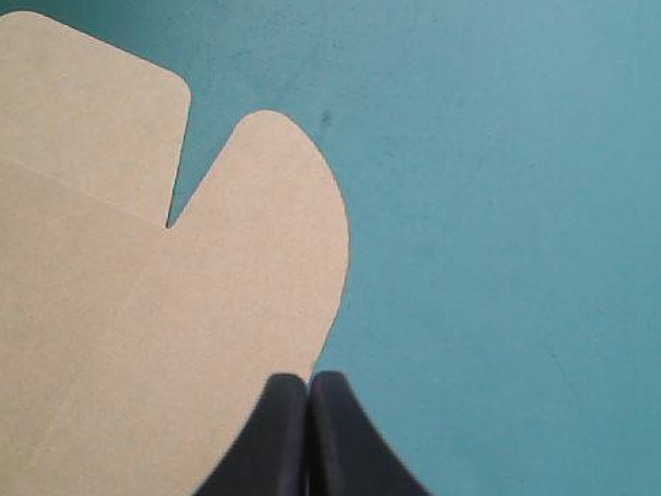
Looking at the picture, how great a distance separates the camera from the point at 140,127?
1.294 feet

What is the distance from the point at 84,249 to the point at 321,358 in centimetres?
13.4

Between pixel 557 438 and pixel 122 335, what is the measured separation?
0.23 metres

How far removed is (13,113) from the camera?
381 millimetres

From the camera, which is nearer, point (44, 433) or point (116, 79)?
point (44, 433)

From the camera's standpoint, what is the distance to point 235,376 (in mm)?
342

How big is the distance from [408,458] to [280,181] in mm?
165

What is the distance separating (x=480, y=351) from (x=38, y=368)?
22.3 centimetres

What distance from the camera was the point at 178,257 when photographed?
36.4 cm

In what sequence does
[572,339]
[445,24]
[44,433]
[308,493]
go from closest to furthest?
1. [308,493]
2. [44,433]
3. [572,339]
4. [445,24]

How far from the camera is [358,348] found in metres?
0.36

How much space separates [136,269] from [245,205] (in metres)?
0.07

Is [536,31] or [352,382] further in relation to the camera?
[536,31]

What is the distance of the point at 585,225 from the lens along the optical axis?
16.96 inches

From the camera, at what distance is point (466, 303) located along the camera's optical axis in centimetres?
38.9

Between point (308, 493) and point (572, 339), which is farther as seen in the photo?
point (572, 339)

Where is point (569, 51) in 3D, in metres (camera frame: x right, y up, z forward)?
(0.166, 0.137, 0.497)

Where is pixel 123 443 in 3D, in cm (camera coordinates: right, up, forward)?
(-9.5, -8.9, 31.7)

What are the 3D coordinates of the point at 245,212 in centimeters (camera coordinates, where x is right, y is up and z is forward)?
(-4.8, 2.0, 38.5)

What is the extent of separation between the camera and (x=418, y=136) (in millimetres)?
435

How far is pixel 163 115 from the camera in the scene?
0.40 metres

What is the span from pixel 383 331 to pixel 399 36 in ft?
0.70

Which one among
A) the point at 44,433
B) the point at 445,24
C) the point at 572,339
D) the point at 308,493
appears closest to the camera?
the point at 308,493
